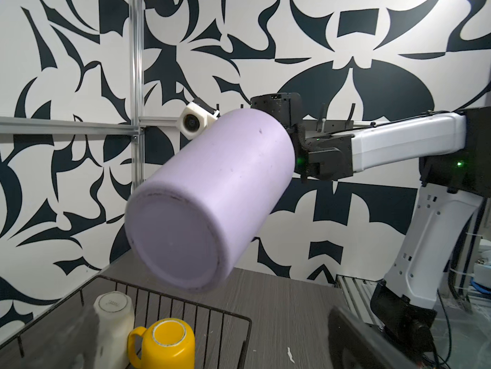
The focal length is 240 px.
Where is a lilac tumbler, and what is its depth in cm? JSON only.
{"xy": [198, 210], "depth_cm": 10.1}
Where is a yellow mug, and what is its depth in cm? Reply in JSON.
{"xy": [165, 365], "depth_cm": 32.8}
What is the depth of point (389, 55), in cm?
63.9
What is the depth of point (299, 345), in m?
0.51
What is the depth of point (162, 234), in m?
0.12
